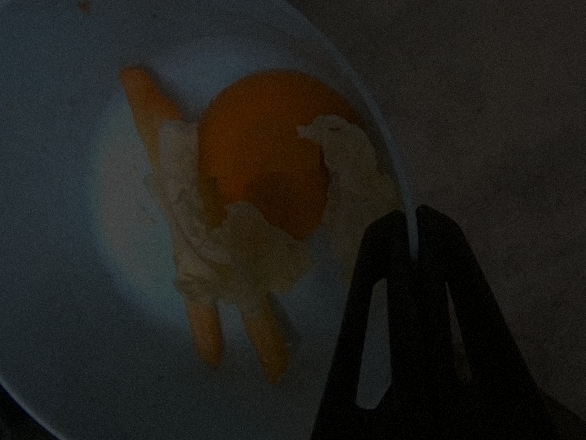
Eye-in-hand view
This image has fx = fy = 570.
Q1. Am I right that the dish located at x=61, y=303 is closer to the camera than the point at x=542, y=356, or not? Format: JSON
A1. {"result": true}

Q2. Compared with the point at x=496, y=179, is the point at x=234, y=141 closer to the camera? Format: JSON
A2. {"result": true}

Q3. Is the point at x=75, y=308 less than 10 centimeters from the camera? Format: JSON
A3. {"result": false}

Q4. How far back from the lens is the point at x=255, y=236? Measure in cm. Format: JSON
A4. {"result_cm": 15}

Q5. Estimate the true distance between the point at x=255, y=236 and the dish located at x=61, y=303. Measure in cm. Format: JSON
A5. {"result_cm": 6}

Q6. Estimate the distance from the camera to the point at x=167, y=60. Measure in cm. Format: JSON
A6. {"result_cm": 17}

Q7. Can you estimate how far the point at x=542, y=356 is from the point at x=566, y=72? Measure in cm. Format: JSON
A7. {"result_cm": 38}

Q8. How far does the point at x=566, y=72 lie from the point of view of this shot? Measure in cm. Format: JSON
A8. {"result_cm": 68}

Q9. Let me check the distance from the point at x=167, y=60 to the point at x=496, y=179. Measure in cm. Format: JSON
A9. {"result_cm": 62}

